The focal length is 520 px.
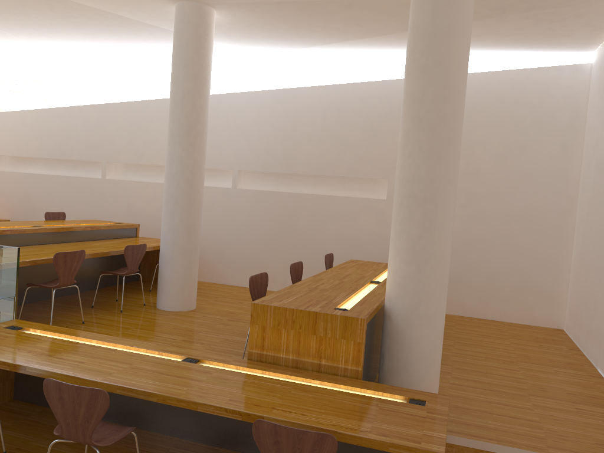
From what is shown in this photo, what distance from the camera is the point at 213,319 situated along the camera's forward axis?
5.39 m

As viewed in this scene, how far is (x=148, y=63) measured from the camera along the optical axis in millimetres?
7902

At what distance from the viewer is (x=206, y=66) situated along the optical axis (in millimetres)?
5560

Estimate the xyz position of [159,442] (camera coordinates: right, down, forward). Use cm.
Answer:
(-94, 143, 347)

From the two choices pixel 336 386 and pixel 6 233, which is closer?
pixel 336 386

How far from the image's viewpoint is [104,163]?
804 cm

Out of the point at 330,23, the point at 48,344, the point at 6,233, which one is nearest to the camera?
the point at 48,344

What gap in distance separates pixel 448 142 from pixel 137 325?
10.7 feet

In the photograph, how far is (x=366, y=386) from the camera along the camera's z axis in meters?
3.10

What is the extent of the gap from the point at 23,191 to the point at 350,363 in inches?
287

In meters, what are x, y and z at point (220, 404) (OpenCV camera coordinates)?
(-0.41, 0.91, 2.66)

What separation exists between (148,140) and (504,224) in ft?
16.8

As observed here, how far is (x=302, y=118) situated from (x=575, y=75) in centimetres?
334

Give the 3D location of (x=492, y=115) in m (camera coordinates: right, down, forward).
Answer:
(2.32, -1.35, 6.37)

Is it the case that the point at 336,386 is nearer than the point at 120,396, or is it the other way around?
the point at 336,386

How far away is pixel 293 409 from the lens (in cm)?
267

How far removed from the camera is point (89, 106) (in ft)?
26.5

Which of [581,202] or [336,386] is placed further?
[581,202]

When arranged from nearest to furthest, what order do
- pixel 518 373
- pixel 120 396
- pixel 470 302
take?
pixel 120 396
pixel 518 373
pixel 470 302

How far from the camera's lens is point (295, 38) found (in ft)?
20.7

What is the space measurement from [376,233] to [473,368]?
272 cm

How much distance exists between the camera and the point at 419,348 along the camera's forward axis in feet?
11.6

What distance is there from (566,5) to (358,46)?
2457mm
